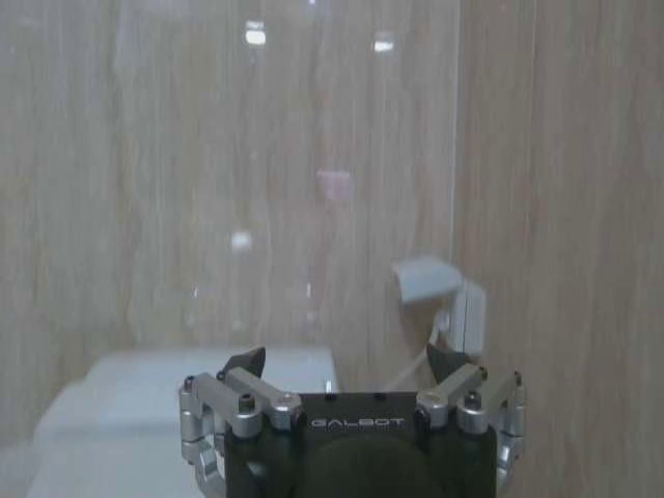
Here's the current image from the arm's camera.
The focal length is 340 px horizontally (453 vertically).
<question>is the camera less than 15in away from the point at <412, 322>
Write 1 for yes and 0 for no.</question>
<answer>0</answer>
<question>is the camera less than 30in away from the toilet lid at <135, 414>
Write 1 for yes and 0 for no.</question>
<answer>1</answer>
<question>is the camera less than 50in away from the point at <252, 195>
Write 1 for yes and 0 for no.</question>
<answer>1</answer>
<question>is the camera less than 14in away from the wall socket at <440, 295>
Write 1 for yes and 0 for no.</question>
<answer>0</answer>
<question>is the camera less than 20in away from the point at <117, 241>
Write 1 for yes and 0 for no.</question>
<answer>0</answer>
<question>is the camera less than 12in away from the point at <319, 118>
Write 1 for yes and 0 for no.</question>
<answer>0</answer>
